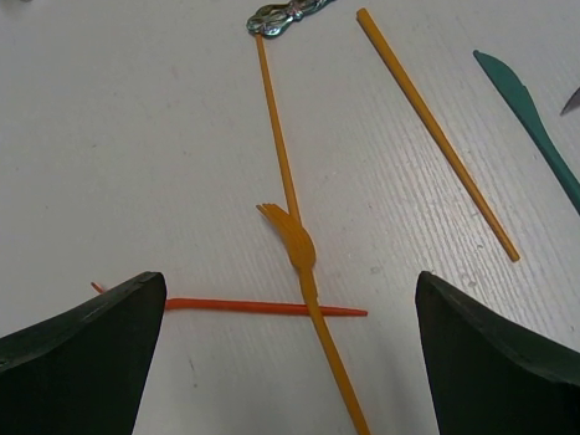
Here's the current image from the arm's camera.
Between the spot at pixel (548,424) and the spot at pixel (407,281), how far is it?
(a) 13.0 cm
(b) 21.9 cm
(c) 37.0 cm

b

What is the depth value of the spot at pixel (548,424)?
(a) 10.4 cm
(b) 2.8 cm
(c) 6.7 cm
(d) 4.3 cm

c

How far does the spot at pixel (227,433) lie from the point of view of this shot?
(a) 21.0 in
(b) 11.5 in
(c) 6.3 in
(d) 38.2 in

b

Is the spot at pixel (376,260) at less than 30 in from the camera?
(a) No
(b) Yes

b

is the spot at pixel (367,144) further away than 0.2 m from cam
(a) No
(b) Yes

b

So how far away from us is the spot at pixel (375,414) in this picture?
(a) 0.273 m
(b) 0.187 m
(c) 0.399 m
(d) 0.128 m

a

